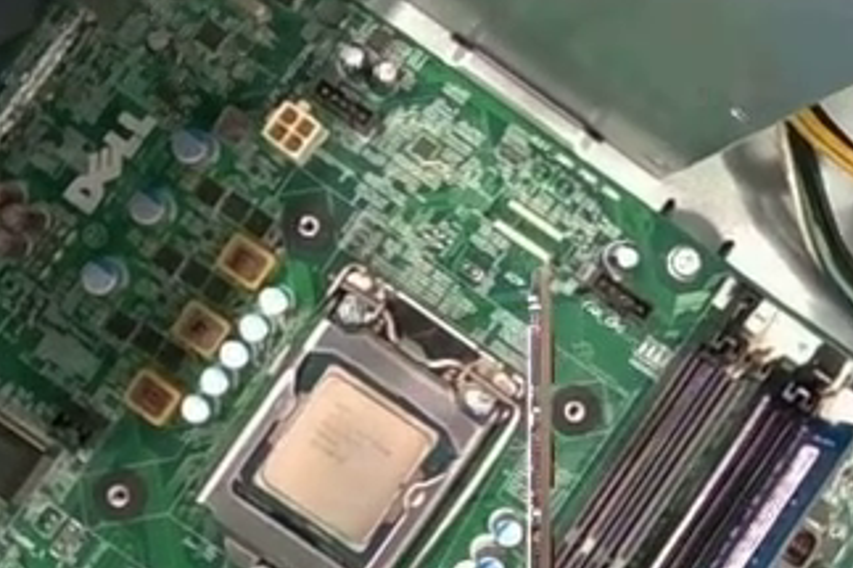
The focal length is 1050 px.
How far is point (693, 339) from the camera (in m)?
0.246
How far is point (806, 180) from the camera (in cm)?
23.9
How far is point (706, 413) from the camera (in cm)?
24.2
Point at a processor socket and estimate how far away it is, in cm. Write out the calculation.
Location: (384, 413)
Edges: (267, 394), (440, 507)
Span in the image = √((440 − 267)² + (507 − 394)²) = 207 px
Physical span ≈ 4.6 cm
Distance from the camera = focal length × physical span / span in the image = 1050 × 4.6 / 207 = 23.3 cm
